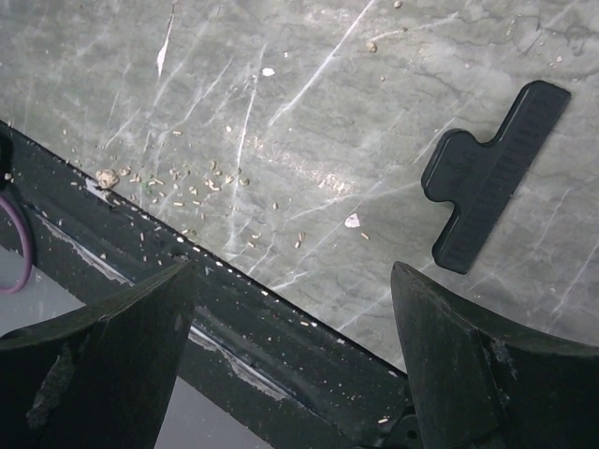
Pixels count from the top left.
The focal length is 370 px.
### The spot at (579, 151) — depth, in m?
I'd estimate 0.172 m.

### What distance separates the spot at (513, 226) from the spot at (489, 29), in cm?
Around 9.8 cm.

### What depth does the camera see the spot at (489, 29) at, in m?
Approximately 0.177 m.

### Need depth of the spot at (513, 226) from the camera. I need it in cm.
18.9 cm from the camera.

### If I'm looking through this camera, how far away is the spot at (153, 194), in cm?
It's 28.6 cm away.

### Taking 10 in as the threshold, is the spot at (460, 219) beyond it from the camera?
no

